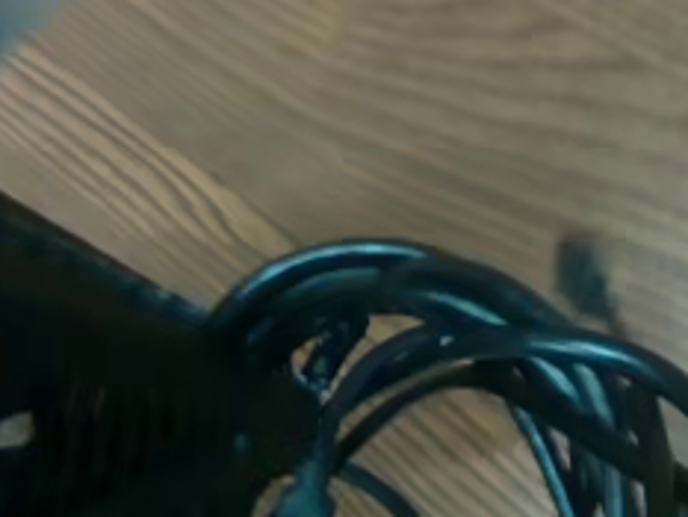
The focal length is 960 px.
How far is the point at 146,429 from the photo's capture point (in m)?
0.167

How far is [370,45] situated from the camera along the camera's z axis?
14.99 inches

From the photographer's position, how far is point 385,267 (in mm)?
178

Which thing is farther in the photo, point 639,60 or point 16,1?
point 639,60

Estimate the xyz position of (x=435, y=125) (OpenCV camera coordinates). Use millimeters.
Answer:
(35, -49, 357)

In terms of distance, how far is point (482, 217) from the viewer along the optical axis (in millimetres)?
337

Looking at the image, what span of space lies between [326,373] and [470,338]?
0.036 meters

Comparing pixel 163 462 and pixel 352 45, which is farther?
pixel 352 45

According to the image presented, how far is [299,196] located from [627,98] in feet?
0.421

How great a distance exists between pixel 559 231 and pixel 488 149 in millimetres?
43

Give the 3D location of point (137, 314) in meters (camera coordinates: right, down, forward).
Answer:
(-0.033, 0.010, 0.168)

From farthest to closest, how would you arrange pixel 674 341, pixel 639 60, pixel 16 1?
pixel 639 60 → pixel 674 341 → pixel 16 1

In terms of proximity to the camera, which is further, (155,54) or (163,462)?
(155,54)

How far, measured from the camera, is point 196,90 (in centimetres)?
41.3

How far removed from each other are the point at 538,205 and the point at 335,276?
165 mm

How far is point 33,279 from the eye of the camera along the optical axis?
15.2cm

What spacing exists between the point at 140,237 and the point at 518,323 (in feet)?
0.855

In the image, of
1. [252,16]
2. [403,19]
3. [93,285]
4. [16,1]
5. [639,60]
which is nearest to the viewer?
[16,1]

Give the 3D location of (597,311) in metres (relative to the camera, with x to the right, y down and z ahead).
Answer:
(0.084, 0.018, 0.308)

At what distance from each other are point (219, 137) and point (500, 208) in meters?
0.126

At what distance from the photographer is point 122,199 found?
1.356 feet

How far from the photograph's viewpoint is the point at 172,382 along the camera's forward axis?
16.7cm

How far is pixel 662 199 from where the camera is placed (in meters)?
0.309
